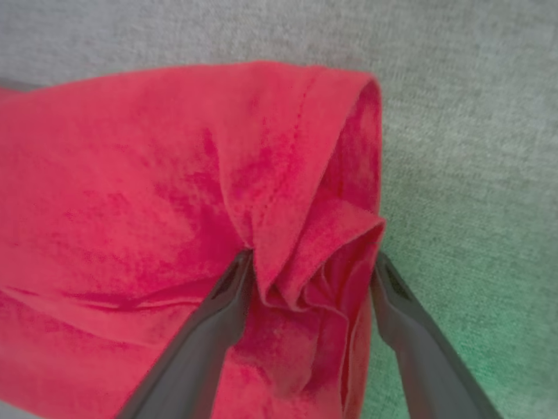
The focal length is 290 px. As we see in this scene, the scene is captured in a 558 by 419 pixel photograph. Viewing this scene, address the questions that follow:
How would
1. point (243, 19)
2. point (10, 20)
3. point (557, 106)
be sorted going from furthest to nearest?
point (10, 20) → point (243, 19) → point (557, 106)

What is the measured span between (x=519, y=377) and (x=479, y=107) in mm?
82

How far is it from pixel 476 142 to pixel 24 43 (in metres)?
0.166

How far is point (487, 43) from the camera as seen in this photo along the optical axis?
73 mm

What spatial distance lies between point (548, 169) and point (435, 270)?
0.042 metres

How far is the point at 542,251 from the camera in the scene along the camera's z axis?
0.073 m

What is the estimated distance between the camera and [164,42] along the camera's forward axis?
0.098 m

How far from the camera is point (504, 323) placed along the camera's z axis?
0.077 metres

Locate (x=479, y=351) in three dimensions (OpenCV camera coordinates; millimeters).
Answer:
(60, 43, 80)

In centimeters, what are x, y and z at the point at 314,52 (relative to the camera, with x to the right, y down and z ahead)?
(1.1, -4.7, 8.5)

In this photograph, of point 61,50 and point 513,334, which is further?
point 61,50

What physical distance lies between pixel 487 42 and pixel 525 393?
10.5cm

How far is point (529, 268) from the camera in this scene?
7.4cm

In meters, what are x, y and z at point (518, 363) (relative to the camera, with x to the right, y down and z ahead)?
(0.072, 0.046, 0.077)

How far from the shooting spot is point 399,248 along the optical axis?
0.083 m

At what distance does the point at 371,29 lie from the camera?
8.0 cm

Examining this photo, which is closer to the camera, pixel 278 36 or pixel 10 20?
pixel 278 36

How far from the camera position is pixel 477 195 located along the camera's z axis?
76 millimetres

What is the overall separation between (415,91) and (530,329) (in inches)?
3.06

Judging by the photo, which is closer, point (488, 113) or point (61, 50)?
point (488, 113)

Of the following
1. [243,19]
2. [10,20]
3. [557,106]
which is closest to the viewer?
[557,106]

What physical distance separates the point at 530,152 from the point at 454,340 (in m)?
0.059

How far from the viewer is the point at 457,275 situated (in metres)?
0.079
